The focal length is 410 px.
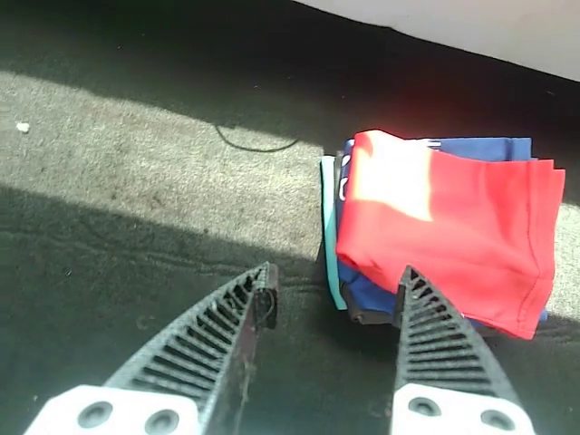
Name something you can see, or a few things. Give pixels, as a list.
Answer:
- thin dark thread [257, 150]

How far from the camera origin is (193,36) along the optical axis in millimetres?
423

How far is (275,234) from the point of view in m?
0.374

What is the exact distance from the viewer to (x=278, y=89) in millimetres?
419

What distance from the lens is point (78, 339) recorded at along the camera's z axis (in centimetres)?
32.3

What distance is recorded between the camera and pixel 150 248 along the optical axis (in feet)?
1.157

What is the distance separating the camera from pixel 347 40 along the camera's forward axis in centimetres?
45.0

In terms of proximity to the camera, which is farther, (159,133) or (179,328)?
(159,133)

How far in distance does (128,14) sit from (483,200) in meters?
0.379

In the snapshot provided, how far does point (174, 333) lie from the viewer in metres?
0.096

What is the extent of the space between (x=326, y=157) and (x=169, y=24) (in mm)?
213

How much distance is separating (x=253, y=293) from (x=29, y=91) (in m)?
0.366

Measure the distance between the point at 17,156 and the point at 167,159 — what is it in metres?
0.125

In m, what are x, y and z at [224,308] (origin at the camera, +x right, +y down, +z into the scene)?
(-0.017, 0.026, 0.111)

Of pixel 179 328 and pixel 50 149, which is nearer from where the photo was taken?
pixel 179 328

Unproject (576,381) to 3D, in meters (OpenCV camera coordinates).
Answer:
(0.265, 0.156, 0.372)

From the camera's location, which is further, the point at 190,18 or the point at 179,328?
the point at 190,18

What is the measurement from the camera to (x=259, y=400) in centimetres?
33.4
